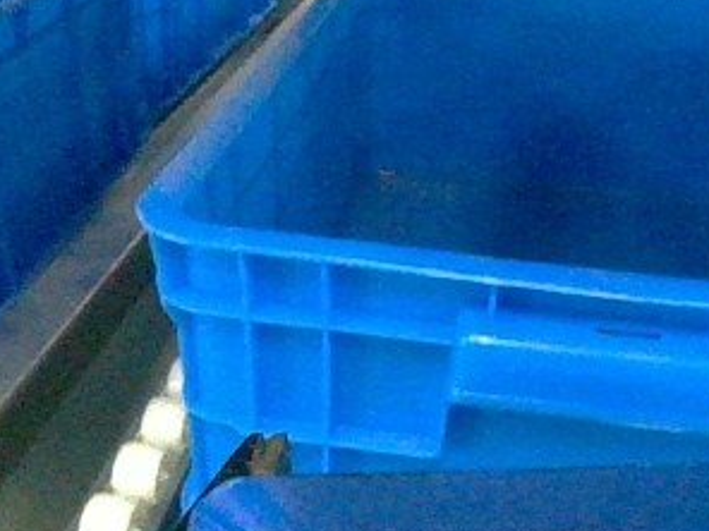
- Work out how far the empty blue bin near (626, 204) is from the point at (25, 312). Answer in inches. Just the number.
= 16.3
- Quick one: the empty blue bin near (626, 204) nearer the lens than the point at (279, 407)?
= No
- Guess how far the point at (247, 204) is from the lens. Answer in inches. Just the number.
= 16.2
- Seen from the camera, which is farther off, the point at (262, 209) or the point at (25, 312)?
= point at (25, 312)
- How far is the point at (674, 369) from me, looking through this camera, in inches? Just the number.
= 11.2
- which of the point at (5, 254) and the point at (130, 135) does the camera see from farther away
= point at (130, 135)
